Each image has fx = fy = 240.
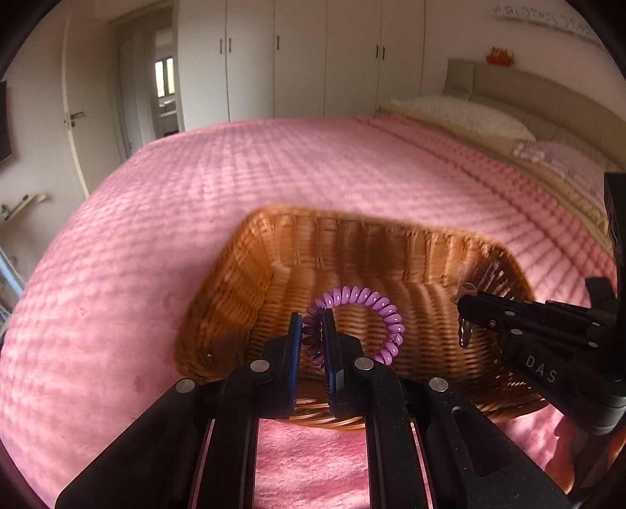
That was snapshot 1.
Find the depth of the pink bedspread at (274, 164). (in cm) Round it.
50
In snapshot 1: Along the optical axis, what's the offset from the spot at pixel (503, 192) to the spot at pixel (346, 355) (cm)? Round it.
-40
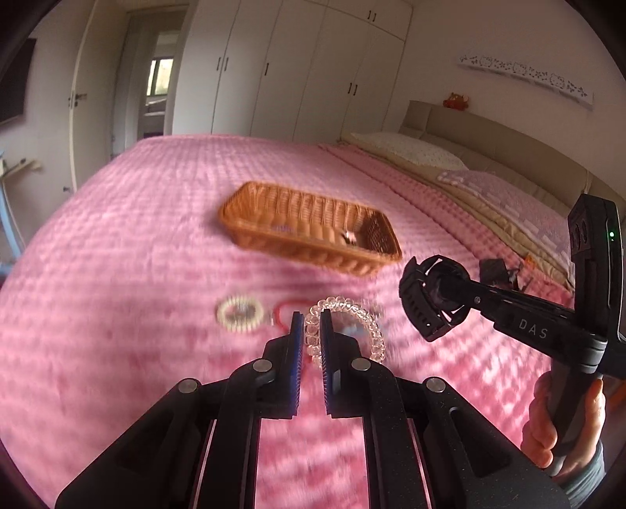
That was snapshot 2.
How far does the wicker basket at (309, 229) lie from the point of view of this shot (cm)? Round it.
46
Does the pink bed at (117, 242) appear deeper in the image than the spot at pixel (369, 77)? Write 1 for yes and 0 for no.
0
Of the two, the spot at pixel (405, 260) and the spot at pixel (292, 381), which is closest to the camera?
spot at pixel (292, 381)
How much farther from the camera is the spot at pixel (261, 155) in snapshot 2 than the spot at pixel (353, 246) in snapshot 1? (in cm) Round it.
67
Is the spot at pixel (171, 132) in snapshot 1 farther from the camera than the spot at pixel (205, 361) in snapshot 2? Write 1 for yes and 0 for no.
1
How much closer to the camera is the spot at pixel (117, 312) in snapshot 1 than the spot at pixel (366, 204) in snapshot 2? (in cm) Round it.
49
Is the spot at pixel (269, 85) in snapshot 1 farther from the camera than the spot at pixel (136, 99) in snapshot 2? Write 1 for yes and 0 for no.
0
